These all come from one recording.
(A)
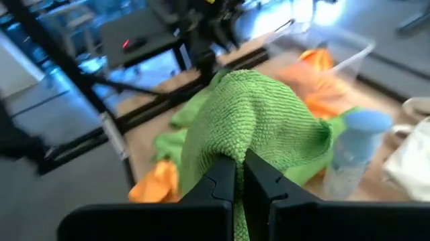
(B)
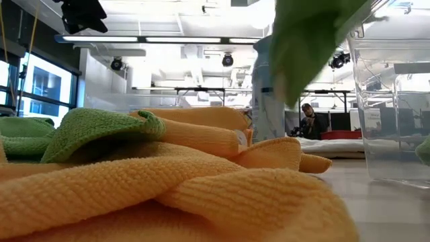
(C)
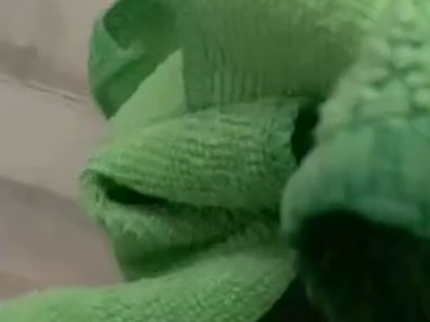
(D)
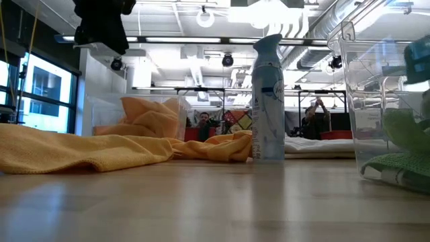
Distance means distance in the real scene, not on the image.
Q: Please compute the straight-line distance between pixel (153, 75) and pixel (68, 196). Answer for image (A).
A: The 3D distance between pixel (153, 75) and pixel (68, 196) comes to 1.46 m.
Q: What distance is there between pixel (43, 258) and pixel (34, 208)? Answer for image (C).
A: The straight-line distance between pixel (43, 258) and pixel (34, 208) is 0.02 m.
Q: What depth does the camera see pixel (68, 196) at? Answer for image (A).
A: Relative to the camera, pixel (68, 196) sits at a depth of 1.44 m.
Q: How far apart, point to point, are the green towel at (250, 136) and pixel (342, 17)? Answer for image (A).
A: The distance of the green towel at (250, 136) from pixel (342, 17) is about 3.18 m.
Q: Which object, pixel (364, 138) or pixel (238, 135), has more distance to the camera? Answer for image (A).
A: Of pixel (364, 138) and pixel (238, 135), the one sitting further away is pixel (364, 138).
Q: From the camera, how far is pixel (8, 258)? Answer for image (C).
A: The distance between the camera and pixel (8, 258) comes out to 0.27 m.
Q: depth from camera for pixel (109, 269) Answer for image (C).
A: From the lens, pixel (109, 269) is about 0.26 m away.
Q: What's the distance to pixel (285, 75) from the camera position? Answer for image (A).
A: Looking through the camera, pixel (285, 75) is about 0.72 m away.
